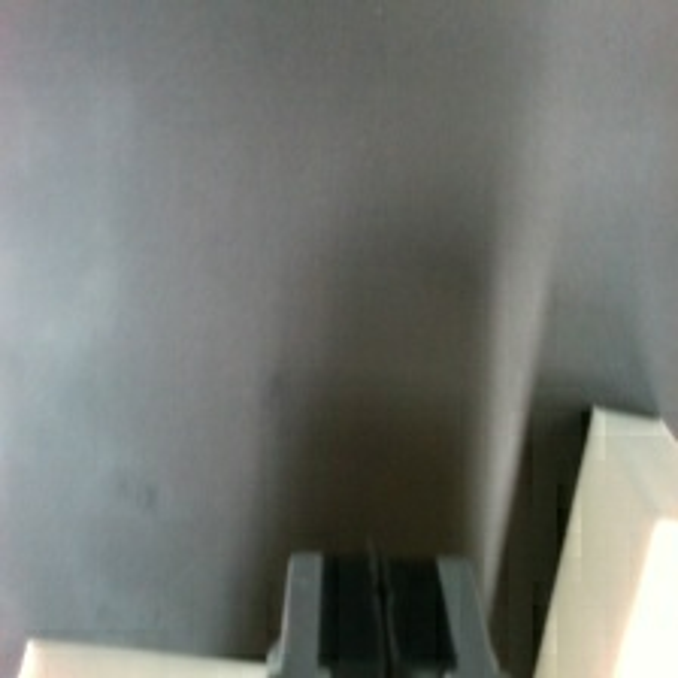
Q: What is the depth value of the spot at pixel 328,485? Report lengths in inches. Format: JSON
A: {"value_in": 5.3}
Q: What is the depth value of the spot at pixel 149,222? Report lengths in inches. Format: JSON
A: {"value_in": 4.6}
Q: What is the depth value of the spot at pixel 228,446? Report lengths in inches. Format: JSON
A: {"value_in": 5.2}
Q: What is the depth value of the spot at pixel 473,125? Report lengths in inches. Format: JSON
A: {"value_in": 4.4}
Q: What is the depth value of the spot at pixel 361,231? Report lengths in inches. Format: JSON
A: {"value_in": 4.6}
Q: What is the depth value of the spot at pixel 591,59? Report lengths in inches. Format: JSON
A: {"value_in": 4.3}
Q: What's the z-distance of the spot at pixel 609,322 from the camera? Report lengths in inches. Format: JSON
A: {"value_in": 4.9}
